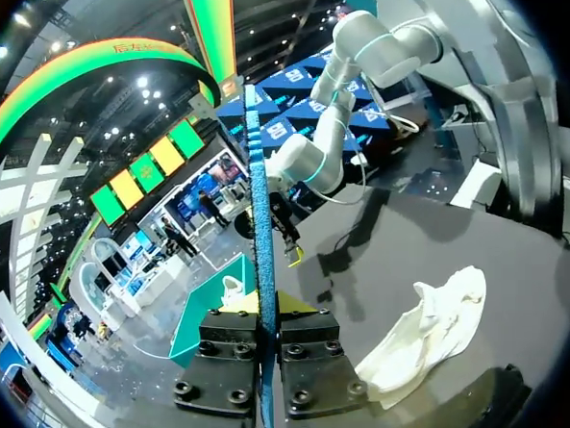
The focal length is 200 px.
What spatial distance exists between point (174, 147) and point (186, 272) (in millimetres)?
4540

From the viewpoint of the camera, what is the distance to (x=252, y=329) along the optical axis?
0.077 metres

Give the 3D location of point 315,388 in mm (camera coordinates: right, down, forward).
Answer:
(11, 58, 49)

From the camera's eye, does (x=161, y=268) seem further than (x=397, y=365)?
Yes

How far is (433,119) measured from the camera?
1821mm

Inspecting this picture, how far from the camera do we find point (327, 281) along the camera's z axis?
1.839 feet

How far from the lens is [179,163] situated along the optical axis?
6.476 m

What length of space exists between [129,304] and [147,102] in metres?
5.802

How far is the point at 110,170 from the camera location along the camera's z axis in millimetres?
5232

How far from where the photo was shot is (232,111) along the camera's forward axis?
204.4 centimetres

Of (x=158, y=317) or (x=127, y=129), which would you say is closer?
(x=158, y=317)

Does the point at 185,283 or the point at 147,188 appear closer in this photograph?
the point at 185,283

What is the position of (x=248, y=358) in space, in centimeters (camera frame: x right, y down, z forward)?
(-1.4, 5.7, 6.5)

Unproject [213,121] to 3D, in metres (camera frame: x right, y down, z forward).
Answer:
(-2.542, -3.353, 6.509)

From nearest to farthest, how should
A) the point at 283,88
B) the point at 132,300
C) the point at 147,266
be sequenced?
the point at 283,88, the point at 132,300, the point at 147,266

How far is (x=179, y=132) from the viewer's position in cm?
628.6

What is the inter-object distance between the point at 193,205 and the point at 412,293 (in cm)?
706.9

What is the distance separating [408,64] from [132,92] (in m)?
6.108

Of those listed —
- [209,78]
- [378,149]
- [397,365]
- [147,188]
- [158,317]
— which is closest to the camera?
[397,365]

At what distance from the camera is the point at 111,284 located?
150.68 inches

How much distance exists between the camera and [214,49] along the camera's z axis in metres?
3.702

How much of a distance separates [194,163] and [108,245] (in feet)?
13.610

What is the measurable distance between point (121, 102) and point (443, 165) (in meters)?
6.915
